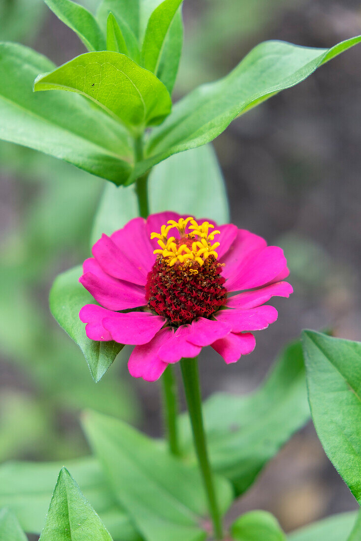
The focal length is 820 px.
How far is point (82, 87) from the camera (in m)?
0.190
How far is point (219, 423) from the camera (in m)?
0.287
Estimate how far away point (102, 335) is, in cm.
18.8
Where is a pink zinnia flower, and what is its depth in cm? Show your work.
Position in the image: (181, 290)
Opposite edges: (82, 308), (285, 282)
Apparent span = sqrt((285 - 82)**2 + (308 - 282)**2) = 205 px
Actual span ~ 5.2 cm
Depth = focal length * actual span / apparent span = 820 * 5.2 / 205 = 20.8 cm
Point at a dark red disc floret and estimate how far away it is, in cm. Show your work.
Position in the image: (185, 290)
Opposite edges: (146, 292), (224, 287)
Apparent span = sqrt((224 - 146)**2 + (292 - 287)**2) = 78 px
Actual span ~ 2.0 cm
Depth = focal length * actual span / apparent span = 820 * 2.0 / 78 = 21.0 cm
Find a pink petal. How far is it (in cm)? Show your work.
Position in the image: (259, 295)
Opposite edges: (226, 305), (291, 286)
Apparent span = sqrt((291 - 226)**2 + (305 - 286)**2) = 68 px
Actual span ~ 1.7 cm
Depth = focal length * actual span / apparent span = 820 * 1.7 / 68 = 20.5 cm
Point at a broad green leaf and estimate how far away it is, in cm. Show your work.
Position in the image: (253, 421)
Opposite edges: (212, 465), (303, 367)
Apparent span = sqrt((303 - 212)**2 + (465 - 367)**2) = 134 px
Actual span ~ 4.4 cm
Depth = focal length * actual span / apparent span = 820 * 4.4 / 134 = 26.9 cm
